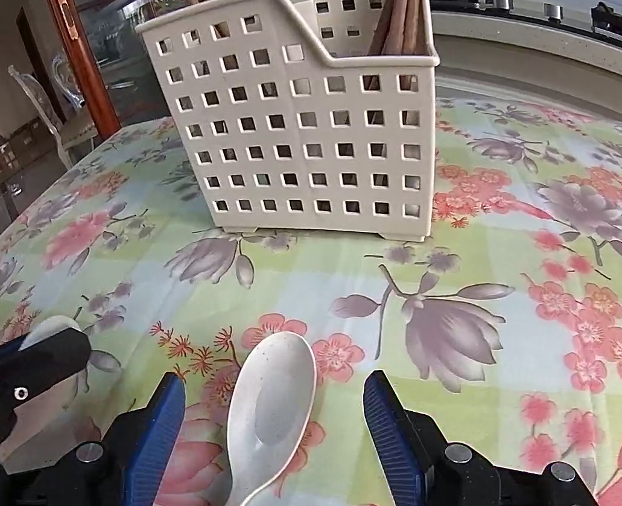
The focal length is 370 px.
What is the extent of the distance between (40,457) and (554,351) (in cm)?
26.5

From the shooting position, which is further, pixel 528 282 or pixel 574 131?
pixel 574 131

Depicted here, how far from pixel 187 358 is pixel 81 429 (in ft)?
0.228

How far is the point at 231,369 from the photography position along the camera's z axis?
16.8cm

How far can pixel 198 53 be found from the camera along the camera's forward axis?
0.167 m

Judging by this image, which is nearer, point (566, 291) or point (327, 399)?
point (327, 399)

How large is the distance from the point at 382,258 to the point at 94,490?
0.184 meters

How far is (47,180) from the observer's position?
116.83 inches

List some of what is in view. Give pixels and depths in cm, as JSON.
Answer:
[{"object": "slotted basket", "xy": [303, 132], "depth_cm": 18.6}]

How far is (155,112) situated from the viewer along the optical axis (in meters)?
1.397

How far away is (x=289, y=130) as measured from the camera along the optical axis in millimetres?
187

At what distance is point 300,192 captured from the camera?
21.4cm

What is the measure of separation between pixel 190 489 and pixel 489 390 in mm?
132

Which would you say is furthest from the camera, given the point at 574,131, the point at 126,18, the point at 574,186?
the point at 126,18

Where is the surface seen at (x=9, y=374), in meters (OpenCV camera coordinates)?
(-0.106, 0.041, 0.095)

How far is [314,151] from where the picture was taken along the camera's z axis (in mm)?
195

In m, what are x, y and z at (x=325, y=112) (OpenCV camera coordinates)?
(0.008, -0.069, 0.176)

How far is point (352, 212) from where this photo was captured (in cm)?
21.6
